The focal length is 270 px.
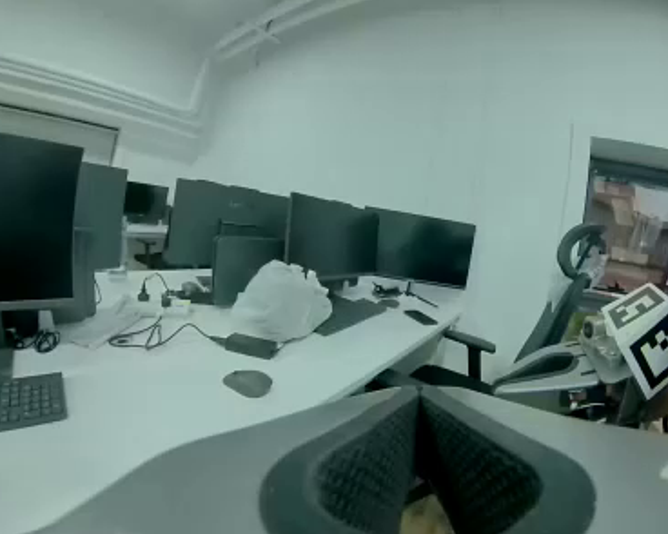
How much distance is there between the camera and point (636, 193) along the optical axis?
96.8cm

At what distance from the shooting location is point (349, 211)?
3.945ft

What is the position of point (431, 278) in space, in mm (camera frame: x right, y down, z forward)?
(500, 66, 1368)

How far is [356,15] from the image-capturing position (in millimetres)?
1980

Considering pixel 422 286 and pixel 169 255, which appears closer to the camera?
pixel 169 255

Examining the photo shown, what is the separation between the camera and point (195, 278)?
4.353 ft

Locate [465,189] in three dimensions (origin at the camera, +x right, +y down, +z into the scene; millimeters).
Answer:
(713, -437, 1359)

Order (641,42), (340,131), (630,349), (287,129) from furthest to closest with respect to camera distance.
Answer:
(287,129) > (340,131) > (641,42) > (630,349)

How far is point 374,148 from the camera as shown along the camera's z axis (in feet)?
5.86

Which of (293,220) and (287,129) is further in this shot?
(287,129)

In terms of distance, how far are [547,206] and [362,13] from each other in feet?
7.71

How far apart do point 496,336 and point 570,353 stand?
1.21 meters

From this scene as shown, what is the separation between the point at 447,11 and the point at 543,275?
1.98m

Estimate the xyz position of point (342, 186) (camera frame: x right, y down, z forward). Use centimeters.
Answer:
(4.4, -58.5, 197.2)

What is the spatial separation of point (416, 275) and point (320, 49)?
7.679ft

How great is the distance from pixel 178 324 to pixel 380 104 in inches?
70.42

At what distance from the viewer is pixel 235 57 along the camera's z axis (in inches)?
116.33

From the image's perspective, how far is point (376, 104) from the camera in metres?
1.78

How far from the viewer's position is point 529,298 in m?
1.12

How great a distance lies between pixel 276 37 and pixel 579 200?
3095 mm

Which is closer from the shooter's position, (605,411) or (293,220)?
(605,411)

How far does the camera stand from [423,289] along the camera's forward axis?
147.6cm

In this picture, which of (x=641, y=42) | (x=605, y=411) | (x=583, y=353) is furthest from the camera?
(x=641, y=42)
